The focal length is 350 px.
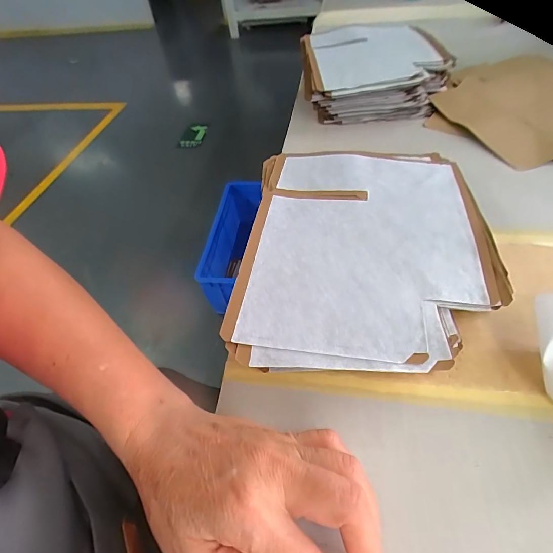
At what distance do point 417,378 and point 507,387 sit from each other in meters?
0.061

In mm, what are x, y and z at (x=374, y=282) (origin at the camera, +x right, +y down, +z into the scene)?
(76, 5, 268)

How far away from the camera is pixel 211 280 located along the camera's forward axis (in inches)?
41.86

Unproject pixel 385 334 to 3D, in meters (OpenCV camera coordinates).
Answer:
(0.075, 0.040, 0.239)

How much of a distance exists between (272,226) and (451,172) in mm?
196

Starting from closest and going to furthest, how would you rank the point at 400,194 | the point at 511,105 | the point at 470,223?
the point at 470,223
the point at 400,194
the point at 511,105

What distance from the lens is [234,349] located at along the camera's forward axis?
0.247 m

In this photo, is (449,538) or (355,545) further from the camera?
(449,538)

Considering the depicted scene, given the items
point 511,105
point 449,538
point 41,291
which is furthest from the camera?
point 511,105

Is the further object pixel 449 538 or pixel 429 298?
pixel 429 298

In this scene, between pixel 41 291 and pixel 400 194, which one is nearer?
pixel 41 291

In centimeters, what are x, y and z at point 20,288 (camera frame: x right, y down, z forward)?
(-18.5, 0.9, 25.2)

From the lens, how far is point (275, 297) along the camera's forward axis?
26.6 cm

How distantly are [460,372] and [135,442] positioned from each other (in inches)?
8.87

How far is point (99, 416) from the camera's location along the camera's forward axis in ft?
0.711

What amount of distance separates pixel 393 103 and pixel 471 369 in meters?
0.382

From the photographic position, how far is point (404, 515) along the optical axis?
0.665 ft

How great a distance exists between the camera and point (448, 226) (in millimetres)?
297

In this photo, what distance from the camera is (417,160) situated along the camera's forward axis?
376 mm

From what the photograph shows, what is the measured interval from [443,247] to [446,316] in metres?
0.065

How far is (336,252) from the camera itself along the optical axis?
292mm

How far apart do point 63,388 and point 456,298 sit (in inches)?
11.06

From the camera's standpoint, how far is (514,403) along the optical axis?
237mm
